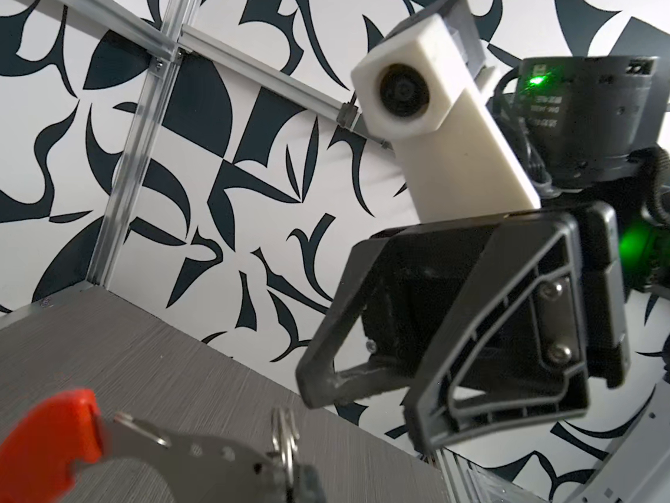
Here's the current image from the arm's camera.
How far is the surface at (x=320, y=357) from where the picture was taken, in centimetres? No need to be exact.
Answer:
Its depth is about 14 centimetres.
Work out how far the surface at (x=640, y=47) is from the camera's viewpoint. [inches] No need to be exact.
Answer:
Depth: 26 inches.
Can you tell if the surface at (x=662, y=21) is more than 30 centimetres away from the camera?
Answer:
yes
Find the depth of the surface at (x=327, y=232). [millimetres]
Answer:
Roughly 723 millimetres from the viewpoint.
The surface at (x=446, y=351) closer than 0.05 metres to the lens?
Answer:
no
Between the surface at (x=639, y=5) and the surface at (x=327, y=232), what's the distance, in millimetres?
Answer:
~558 millimetres
